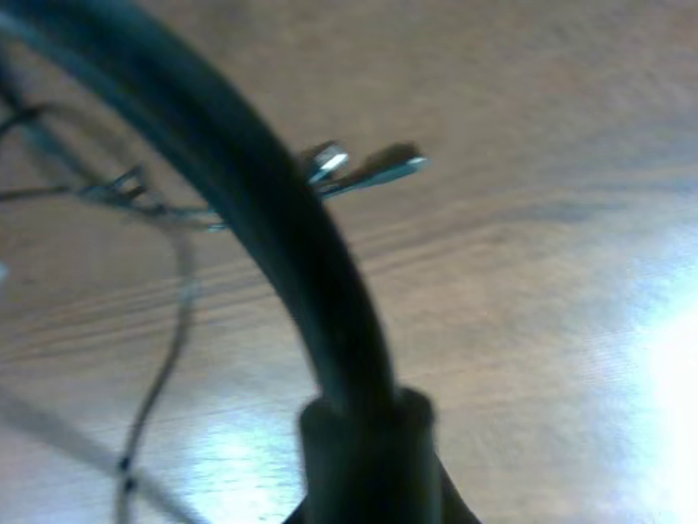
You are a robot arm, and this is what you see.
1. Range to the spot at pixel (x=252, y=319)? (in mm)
319 mm.
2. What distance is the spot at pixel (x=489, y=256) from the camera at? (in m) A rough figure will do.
0.26 m.
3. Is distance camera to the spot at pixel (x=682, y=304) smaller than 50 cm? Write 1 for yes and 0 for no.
1
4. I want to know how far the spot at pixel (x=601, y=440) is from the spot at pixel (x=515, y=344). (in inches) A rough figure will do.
3 in.
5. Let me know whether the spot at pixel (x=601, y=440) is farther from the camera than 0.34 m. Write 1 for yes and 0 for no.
0
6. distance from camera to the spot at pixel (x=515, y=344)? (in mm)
267 mm.
